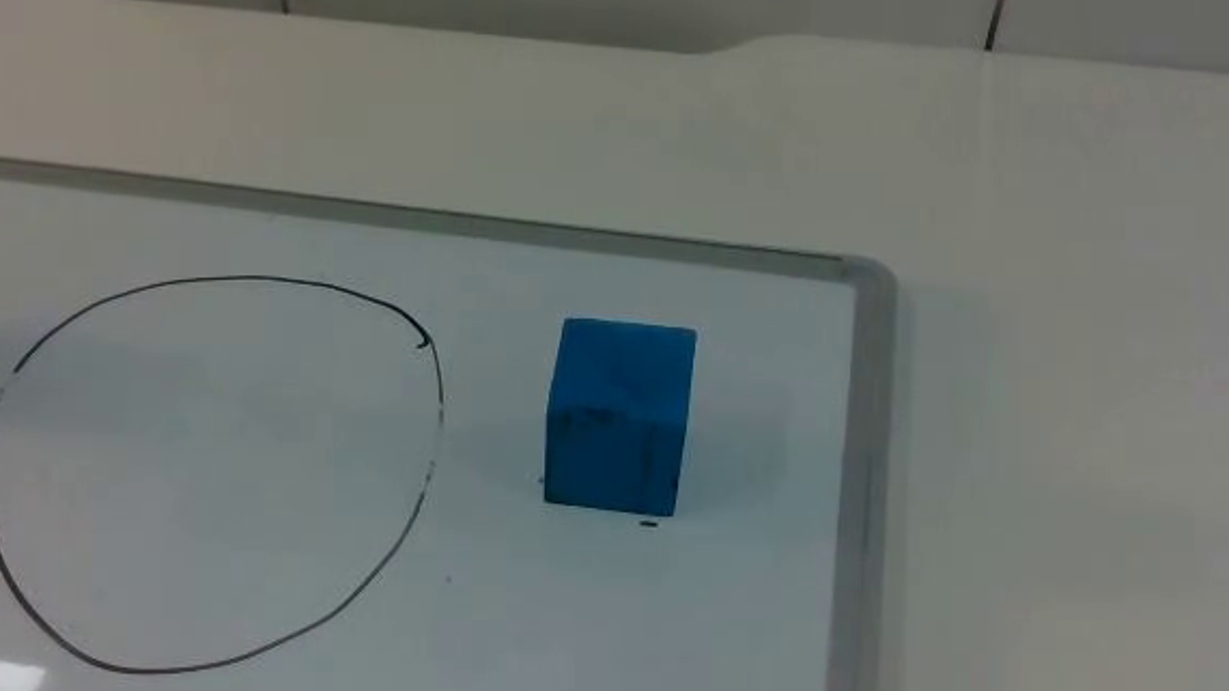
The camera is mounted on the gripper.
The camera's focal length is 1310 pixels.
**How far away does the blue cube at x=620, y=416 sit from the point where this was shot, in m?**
0.447 metres

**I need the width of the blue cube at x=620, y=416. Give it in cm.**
4.8 centimetres

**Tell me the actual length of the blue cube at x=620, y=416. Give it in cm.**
6.8 centimetres

